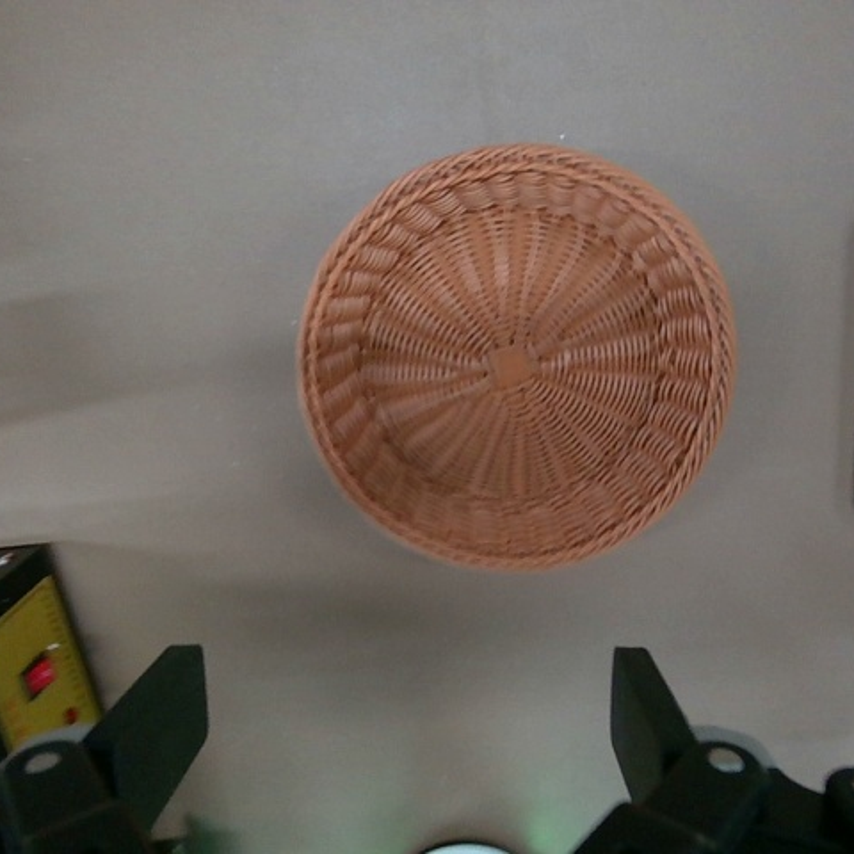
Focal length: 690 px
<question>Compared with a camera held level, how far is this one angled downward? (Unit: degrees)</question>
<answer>71°</answer>
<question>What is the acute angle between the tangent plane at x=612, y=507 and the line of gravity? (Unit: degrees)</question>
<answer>37°</answer>
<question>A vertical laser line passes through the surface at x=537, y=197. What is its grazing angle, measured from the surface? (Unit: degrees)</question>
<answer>29°</answer>
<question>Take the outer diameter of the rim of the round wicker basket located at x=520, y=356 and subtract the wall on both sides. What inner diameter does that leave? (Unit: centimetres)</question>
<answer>27.4 centimeters</answer>
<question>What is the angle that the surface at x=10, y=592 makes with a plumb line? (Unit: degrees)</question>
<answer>0°</answer>
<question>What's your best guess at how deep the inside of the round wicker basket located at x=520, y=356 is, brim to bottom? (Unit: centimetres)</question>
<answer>4.7 centimeters</answer>
